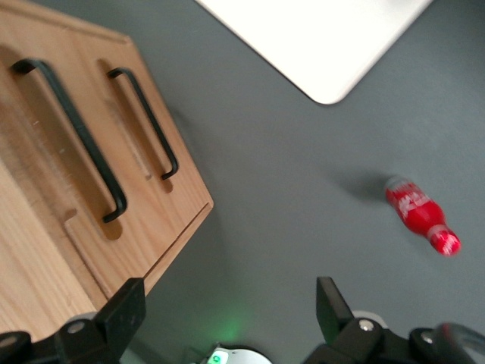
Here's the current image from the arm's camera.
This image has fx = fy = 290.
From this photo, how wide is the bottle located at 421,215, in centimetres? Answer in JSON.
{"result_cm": 5.2}
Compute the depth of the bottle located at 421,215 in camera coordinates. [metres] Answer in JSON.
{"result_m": 0.404}
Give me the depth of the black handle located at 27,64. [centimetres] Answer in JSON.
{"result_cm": 26.3}
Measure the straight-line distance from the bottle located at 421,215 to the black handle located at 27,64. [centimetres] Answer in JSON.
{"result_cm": 49.0}
